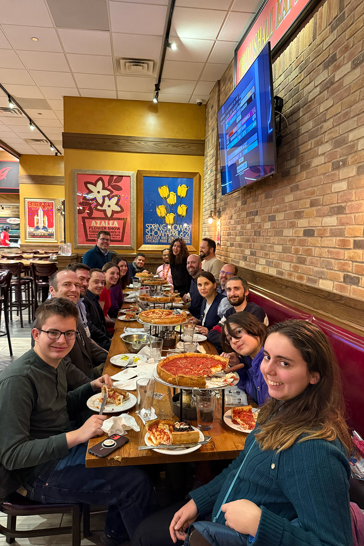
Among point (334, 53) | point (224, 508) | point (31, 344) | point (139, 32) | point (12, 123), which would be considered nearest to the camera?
point (224, 508)

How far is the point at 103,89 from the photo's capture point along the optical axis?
5.90m

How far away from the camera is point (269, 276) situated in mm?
3266

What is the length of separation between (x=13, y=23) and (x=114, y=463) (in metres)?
4.93

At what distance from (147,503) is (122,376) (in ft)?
1.95

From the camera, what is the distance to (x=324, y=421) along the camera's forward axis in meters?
0.97

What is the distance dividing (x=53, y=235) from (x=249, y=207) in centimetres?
911

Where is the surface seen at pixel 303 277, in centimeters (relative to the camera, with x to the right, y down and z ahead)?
(93, 3, 260)

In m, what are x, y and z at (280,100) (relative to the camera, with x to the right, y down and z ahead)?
(0.88, -1.55, 3.04)

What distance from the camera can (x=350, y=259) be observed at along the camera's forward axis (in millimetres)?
1999

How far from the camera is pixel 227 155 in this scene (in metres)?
4.40

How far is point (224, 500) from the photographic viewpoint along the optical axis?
1.14m

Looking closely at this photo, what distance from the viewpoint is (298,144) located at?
9.00 feet

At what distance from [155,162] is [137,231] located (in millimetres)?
1377

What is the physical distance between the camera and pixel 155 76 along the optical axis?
5.38 metres

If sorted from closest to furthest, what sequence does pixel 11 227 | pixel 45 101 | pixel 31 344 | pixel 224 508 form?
pixel 224 508
pixel 31 344
pixel 45 101
pixel 11 227

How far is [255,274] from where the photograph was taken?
370cm

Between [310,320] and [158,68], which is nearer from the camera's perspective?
[310,320]

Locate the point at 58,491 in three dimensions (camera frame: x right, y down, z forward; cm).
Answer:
(-52, 93, 143)

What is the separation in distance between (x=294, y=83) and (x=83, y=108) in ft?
15.2

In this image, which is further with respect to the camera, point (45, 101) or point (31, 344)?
point (45, 101)

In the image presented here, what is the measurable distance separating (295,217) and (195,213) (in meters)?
4.10

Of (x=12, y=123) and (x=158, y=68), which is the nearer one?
(x=158, y=68)
